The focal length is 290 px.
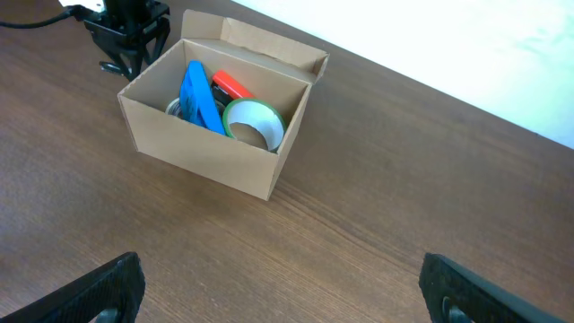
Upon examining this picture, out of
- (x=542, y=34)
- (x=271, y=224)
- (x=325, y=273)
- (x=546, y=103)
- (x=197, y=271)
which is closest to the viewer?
(x=197, y=271)

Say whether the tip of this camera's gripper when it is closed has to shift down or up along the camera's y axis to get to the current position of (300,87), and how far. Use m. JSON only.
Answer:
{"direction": "up", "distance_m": 0.130}

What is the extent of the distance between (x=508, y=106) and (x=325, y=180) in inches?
17.29

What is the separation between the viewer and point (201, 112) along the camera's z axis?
353 mm

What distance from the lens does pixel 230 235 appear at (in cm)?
35.0

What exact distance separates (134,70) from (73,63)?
5.59 inches

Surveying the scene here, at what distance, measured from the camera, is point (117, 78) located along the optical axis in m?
0.475

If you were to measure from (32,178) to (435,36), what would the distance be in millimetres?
678

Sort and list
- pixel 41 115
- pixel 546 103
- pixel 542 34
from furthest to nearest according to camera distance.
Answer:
pixel 546 103, pixel 542 34, pixel 41 115

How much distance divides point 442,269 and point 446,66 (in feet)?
1.997

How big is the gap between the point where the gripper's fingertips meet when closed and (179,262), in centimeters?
26.7

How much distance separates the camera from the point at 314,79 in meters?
0.407

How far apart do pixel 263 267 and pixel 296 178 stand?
13.3 centimetres

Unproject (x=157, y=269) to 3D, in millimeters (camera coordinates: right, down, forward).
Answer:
(-138, 119, 314)

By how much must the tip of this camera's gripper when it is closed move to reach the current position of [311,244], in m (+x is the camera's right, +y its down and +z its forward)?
(0.034, 0.070, 0.266)

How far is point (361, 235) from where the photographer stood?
14.94 inches

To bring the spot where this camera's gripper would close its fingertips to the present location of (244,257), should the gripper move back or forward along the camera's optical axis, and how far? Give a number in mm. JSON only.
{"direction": "forward", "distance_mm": 243}

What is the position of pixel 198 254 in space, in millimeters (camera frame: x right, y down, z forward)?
(-98, 107, 331)

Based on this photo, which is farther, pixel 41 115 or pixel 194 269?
pixel 41 115

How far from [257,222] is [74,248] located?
0.202m

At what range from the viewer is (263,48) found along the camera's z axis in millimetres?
503

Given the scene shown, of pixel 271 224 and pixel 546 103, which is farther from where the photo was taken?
pixel 546 103

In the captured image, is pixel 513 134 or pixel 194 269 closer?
pixel 194 269

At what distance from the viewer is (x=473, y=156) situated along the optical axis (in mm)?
506

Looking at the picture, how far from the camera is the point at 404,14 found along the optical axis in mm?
552

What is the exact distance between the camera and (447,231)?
405 millimetres

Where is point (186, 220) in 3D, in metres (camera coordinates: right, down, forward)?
(-0.118, 0.073, 0.353)
